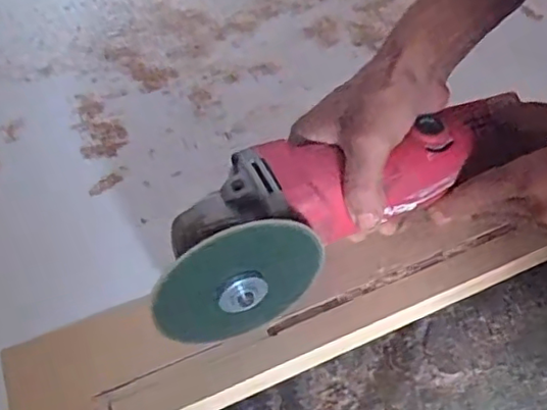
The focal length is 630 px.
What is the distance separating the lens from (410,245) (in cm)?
43.2

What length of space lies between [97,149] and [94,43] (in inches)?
5.87

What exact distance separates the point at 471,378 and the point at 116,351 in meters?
0.225

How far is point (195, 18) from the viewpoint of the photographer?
0.629m

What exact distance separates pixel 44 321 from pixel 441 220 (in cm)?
31.8

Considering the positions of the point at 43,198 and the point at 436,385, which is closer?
the point at 436,385

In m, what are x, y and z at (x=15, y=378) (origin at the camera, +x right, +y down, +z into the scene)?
(-0.150, 0.101, 0.373)

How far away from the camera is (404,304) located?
15.81 inches

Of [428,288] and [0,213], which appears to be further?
[0,213]

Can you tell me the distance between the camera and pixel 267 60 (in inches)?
22.92

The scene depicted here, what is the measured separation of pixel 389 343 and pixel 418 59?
0.616ft

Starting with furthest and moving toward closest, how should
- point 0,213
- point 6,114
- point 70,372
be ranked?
point 6,114, point 0,213, point 70,372

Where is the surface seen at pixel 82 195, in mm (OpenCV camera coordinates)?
(-144, -7, 480)

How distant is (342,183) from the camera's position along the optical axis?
37.7 centimetres

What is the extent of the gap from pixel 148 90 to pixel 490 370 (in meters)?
0.359

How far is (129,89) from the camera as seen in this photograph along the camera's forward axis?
55.9cm

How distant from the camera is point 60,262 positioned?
49.5 centimetres

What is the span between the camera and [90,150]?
0.511 m

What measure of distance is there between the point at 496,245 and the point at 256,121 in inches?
8.56

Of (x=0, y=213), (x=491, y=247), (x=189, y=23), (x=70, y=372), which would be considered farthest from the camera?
(x=189, y=23)

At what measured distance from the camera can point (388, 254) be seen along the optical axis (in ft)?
1.395

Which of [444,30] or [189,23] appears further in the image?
[189,23]

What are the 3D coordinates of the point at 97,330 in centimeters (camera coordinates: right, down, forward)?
(-11.0, 7.9, 39.8)
